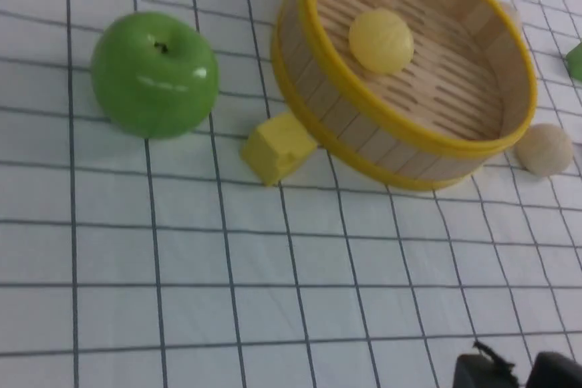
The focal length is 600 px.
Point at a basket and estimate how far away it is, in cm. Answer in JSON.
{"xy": [382, 126], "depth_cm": 42.0}
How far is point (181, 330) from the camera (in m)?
0.359
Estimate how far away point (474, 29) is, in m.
0.546
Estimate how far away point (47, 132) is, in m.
0.375
